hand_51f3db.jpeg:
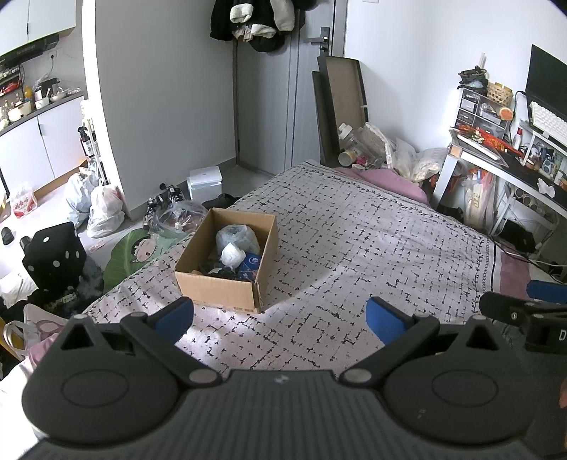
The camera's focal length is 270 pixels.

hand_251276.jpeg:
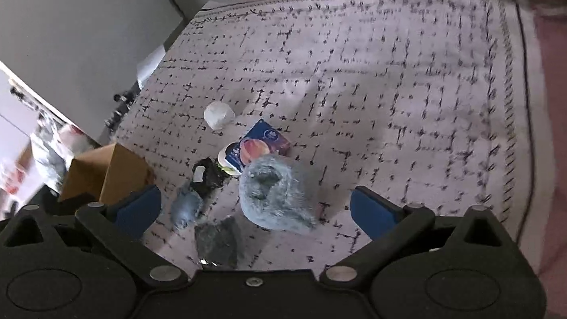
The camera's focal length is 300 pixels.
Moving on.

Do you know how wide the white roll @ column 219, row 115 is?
0.046 meters
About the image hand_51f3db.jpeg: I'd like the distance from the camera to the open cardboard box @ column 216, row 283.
0.432 meters
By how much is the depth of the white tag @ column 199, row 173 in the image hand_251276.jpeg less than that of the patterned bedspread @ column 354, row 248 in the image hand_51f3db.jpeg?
0.202 meters
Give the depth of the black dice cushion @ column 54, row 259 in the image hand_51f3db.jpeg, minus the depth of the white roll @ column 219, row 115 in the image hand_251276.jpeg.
0.389 meters
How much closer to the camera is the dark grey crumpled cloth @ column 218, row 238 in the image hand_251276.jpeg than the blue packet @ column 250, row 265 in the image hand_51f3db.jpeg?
0.194 meters
